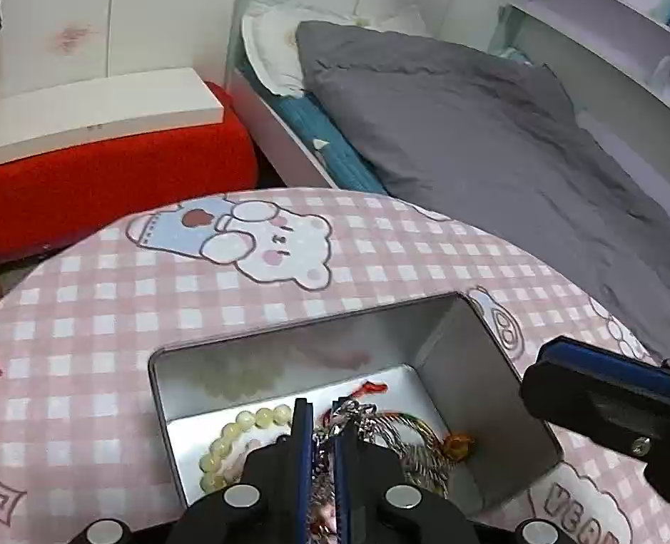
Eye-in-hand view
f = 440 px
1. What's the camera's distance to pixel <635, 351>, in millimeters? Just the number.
315
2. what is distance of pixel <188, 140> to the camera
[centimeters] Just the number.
98.8
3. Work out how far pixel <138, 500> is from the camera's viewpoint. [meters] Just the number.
0.158
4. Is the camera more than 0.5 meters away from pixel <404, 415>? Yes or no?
No.
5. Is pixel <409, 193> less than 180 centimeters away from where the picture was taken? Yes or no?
Yes.
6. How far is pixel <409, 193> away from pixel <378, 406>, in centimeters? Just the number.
64.8
